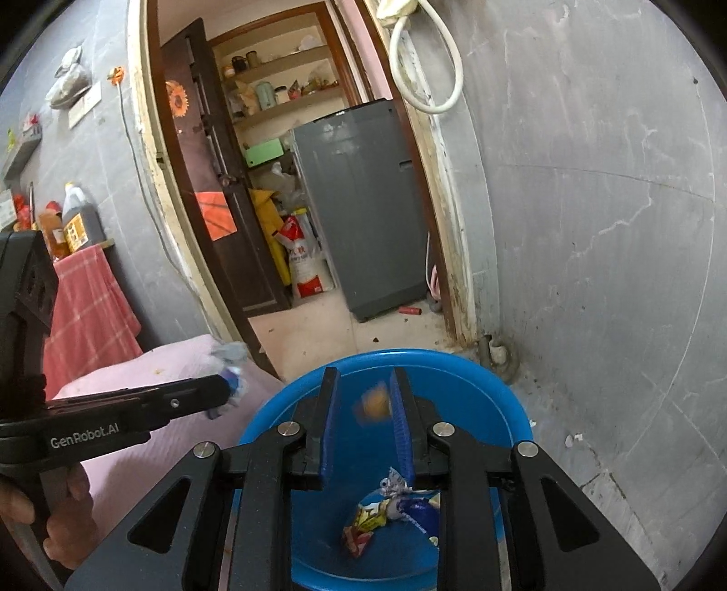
From the viewpoint of this photo, the spot at (188, 276) is 673 mm away.
The scene depth at the spot at (287, 226) is 1543 mm.
As far as I can tell, the spot at (199, 255) is 689 mm from the camera.
